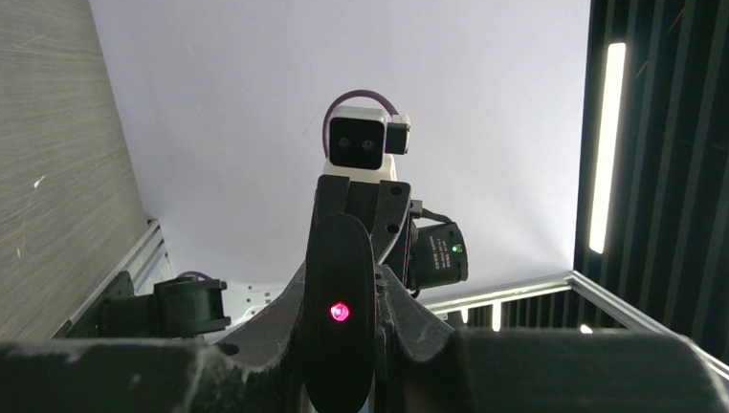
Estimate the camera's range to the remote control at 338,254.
The distance between the camera and the remote control at 338,254 comes out to 9.0 centimetres.
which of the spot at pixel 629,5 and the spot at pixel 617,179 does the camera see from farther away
Comparing the spot at pixel 617,179 and the spot at pixel 629,5, the more distant object is the spot at pixel 617,179.
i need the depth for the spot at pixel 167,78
The distance between the lens and the spot at pixel 167,78 is 72.0 centimetres.
